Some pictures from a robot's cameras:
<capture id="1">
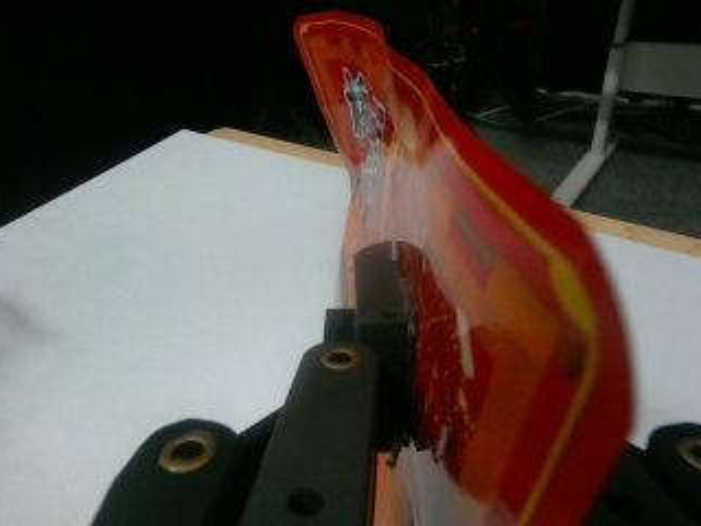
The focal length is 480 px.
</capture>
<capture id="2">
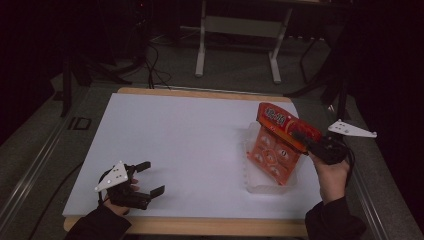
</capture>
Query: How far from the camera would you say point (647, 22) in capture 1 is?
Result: 1.46 m
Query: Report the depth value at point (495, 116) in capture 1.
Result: 2.05 m
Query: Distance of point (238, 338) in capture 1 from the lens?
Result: 0.40 m
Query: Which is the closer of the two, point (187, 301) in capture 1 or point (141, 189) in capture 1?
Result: point (187, 301) in capture 1
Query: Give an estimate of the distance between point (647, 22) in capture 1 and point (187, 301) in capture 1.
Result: 1.66 m
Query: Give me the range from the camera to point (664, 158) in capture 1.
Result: 1.62 m
